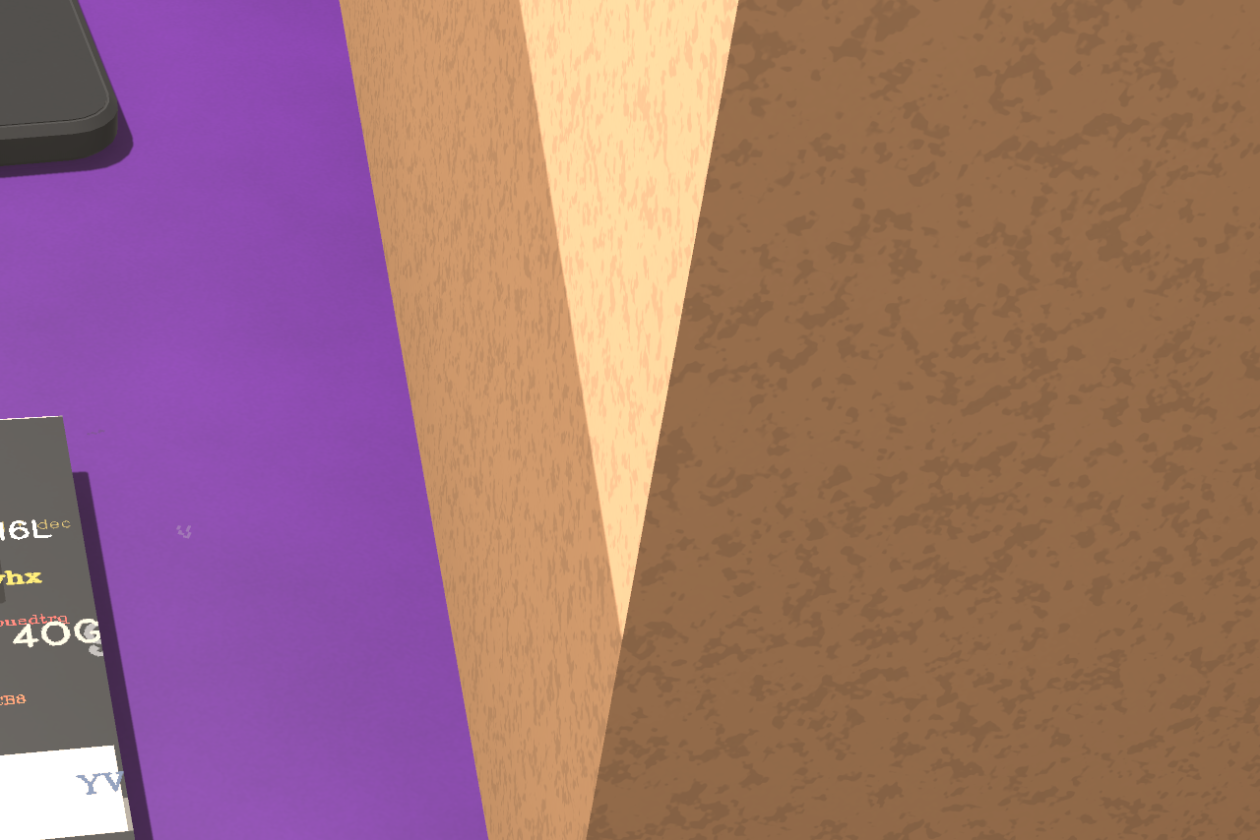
* **measured depth of point <450, 571>:** 0.412 meters
* **measured depth of point <1128, 519>:** 0.298 meters
* **camera proximity point <1054, 123> vs point <409, 104>:** point <1054, 123>
* **camera depth of point <1003, 104>:** 0.261 meters
* **point <1163, 831> distance from viewpoint:** 0.332 meters
